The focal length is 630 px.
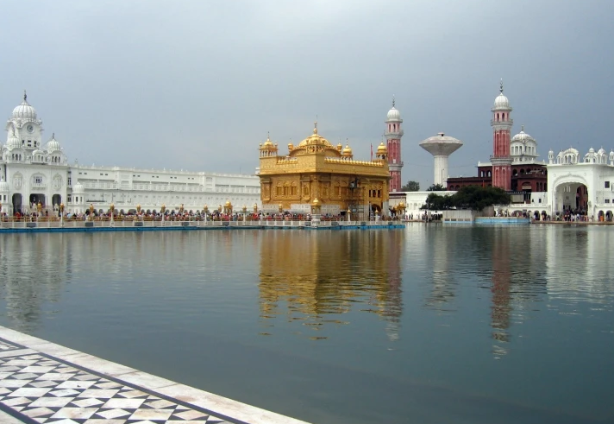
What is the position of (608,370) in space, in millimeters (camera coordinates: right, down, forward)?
(3746, 1972, 7760)

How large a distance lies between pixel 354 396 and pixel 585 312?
6.61 m

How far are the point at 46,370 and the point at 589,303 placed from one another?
33.2ft

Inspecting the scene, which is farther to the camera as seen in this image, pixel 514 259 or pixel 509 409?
pixel 514 259

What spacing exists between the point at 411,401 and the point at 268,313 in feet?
16.2

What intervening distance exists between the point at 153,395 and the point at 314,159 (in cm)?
5052

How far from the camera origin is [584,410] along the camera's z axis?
647 cm

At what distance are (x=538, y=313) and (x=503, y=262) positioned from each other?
994 cm

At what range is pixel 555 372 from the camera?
25.2 feet

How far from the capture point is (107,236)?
38189 mm

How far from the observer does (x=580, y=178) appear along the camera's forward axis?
77633 mm

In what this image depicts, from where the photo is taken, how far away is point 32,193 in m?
68.6

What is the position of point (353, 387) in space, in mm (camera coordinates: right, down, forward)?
(532, 1979, 7093)

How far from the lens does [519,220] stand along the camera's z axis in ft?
243

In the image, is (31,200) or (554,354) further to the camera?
(31,200)

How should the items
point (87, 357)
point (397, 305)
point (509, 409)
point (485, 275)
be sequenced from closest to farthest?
1. point (509, 409)
2. point (87, 357)
3. point (397, 305)
4. point (485, 275)

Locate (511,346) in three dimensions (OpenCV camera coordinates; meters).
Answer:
(2.91, 1.91, 8.89)

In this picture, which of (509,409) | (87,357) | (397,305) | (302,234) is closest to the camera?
(509,409)

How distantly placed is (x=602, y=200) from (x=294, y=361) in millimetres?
77335

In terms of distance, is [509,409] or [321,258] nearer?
[509,409]

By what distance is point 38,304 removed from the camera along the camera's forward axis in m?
12.1

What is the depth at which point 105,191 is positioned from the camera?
2984 inches

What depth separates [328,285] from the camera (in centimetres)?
1480
